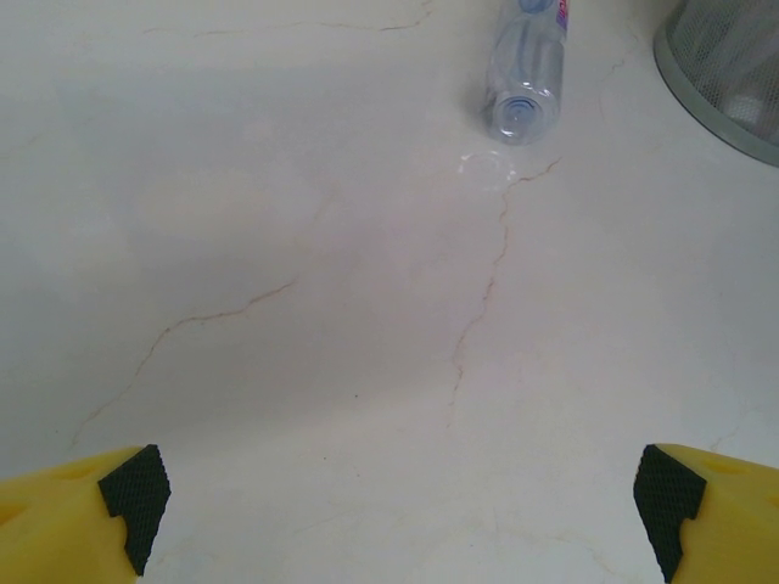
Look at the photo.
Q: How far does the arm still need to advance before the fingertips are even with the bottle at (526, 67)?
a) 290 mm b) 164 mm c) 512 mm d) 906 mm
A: a) 290 mm
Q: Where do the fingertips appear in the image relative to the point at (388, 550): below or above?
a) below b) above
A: b) above
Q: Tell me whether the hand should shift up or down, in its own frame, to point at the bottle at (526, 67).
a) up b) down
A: a) up
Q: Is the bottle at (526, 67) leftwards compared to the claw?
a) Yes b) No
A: b) No
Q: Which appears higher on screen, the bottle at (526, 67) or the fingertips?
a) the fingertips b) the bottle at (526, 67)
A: b) the bottle at (526, 67)
